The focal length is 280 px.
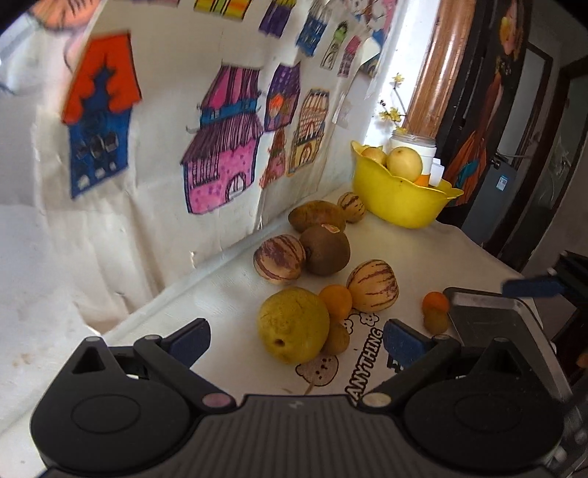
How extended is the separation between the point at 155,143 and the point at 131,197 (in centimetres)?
3.4

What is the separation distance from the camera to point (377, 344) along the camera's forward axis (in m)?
0.242

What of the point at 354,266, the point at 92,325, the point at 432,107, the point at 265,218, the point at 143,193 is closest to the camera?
the point at 92,325

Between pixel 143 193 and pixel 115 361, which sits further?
pixel 143 193

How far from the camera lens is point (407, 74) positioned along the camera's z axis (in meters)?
0.446

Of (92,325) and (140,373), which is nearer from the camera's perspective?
(140,373)

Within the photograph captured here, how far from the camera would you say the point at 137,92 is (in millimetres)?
102

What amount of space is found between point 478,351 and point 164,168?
18.5 centimetres

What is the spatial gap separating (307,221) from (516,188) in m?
2.420

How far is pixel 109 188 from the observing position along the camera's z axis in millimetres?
119

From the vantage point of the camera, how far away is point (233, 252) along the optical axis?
0.271 metres

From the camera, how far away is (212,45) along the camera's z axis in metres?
0.119

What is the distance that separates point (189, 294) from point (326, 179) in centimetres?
30.8

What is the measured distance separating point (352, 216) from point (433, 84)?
1.164 ft

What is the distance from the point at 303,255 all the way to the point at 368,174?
0.237 metres

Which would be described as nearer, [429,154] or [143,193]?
[143,193]

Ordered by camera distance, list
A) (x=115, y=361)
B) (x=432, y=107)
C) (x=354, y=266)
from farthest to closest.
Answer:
1. (x=432, y=107)
2. (x=354, y=266)
3. (x=115, y=361)

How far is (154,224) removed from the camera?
0.157 m

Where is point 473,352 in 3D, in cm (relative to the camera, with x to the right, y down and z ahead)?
(6.6, 3.6, 8.1)

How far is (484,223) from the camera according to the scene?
1.653m

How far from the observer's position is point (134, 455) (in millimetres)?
35

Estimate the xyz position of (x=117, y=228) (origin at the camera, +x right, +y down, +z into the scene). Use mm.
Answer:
(-102, -15, 131)

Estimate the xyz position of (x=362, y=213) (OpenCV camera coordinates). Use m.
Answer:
(0.103, -0.065, 0.415)
